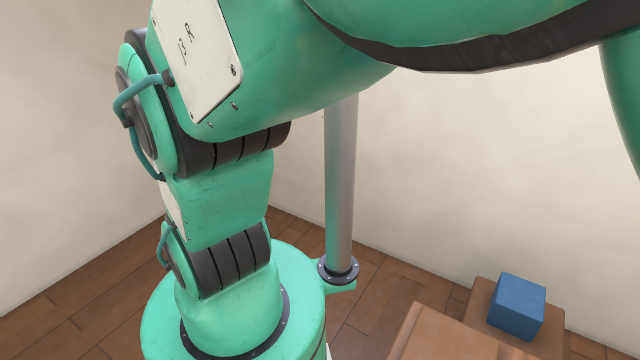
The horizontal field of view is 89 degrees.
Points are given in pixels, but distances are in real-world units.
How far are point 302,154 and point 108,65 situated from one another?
47.57 inches

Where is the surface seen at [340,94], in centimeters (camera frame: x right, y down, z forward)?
(1.0, -4.3, 16.3)

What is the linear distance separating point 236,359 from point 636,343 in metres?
1.893

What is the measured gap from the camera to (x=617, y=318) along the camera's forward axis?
1.476 metres

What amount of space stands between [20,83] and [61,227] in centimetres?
80.7

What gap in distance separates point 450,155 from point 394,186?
0.364m

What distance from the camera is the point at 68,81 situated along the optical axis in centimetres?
171.1

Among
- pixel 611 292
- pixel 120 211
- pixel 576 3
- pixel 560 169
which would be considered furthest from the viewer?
pixel 120 211

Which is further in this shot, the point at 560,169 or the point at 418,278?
the point at 418,278

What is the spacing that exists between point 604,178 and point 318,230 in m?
1.546

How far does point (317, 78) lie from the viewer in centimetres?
12.5

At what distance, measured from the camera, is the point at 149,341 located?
0.558m

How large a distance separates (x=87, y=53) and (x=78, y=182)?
72.2cm

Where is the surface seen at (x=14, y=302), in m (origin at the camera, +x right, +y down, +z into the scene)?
(-1.675, 0.671, 1.793)

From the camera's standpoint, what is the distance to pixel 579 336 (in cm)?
160.9

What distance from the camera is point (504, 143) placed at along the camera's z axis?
1.380 m

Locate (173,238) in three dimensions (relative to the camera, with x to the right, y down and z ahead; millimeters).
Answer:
(-193, 77, 431)

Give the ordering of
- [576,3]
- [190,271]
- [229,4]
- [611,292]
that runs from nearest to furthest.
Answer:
1. [576,3]
2. [229,4]
3. [190,271]
4. [611,292]

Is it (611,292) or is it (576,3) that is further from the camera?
(611,292)

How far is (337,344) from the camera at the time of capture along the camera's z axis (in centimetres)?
159.9

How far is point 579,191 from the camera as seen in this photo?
1.313m

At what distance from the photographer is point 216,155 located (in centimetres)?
26.2

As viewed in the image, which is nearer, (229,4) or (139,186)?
(229,4)
